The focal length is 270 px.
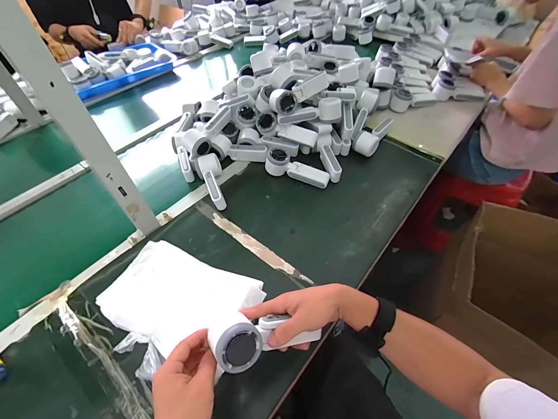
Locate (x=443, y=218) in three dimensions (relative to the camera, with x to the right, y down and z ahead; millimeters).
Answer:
(959, 51, 1577)

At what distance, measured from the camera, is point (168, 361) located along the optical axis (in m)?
0.32

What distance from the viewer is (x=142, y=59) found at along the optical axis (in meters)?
1.10

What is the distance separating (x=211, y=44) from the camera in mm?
1285

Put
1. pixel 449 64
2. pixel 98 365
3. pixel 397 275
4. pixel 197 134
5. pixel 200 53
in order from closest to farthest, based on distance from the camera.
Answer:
pixel 98 365 < pixel 197 134 < pixel 449 64 < pixel 200 53 < pixel 397 275

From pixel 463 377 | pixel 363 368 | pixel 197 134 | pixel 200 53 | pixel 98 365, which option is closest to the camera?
pixel 463 377

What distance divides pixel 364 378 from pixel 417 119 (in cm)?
79.3

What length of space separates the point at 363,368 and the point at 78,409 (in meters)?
0.51

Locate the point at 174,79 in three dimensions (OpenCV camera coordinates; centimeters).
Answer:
(-45.8, -56.8, 118.2)

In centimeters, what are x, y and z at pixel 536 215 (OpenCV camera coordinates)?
(73.6, 1.8, 77.4)

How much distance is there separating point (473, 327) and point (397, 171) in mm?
421

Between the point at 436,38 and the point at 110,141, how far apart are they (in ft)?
7.80

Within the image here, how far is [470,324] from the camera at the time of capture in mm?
650

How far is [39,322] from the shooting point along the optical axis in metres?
0.49

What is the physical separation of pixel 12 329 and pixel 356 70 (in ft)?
3.25

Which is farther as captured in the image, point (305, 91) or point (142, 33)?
point (142, 33)

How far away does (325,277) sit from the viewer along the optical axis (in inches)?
20.87

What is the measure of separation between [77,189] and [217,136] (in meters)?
0.39

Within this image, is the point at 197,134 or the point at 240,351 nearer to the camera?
the point at 240,351

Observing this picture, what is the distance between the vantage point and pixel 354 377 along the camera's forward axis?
0.55 meters

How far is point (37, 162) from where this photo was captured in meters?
0.97

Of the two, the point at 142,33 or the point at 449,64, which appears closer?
the point at 449,64

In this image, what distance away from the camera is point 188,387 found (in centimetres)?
30.7
